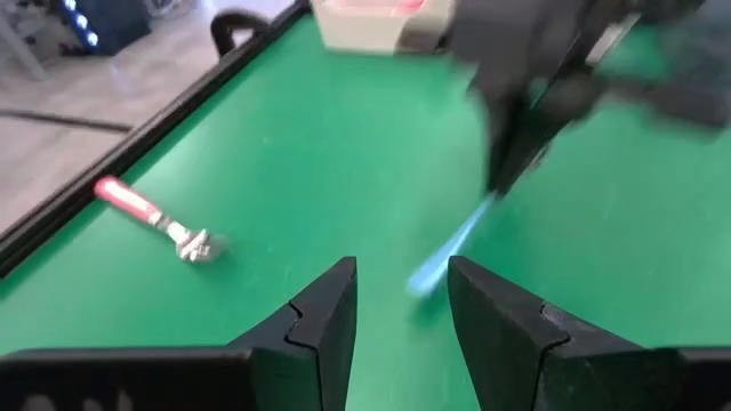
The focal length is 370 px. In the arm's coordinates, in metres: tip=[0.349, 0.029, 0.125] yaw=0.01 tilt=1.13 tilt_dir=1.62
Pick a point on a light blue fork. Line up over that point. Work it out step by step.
Light blue fork: at (456, 242)
Going straight down, the gripper lands at: (407, 410)
Gap right in the picture ≈ 0.043 m
Gap up in the picture ≈ 0.112 m
Picture right, in the arm's axes = (cos(yaw), sin(yaw)) = (cos(0.01), sin(0.01)) = (1.000, 0.010)
Picture up, in the arm's axes = (-sin(yaw), cos(yaw)) = (-0.010, 1.000)
Move = gap right · picture right + gap up · picture up = 0.043 · (1.000, 0.010) + 0.112 · (-0.010, 1.000) = (0.042, 0.112) m
New position = tip + move = (0.349, 0.029) + (0.042, 0.112) = (0.391, 0.141) m
Distance to move = √(0.042² + 0.112²) = 0.120 m
Lined up before the move (within 0.02 m)? 0.120 ≥ 0.02, so no
